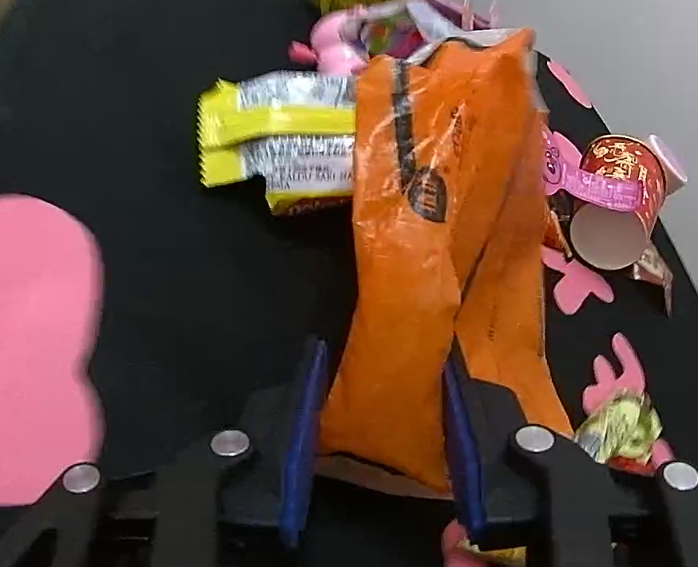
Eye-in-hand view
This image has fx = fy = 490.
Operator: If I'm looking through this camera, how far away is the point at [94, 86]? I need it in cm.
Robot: 16.1cm
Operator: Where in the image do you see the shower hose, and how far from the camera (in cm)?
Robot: This photo doesn't show any shower hose.
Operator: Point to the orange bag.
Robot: [437, 235]
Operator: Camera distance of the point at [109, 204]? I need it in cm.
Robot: 14.4cm
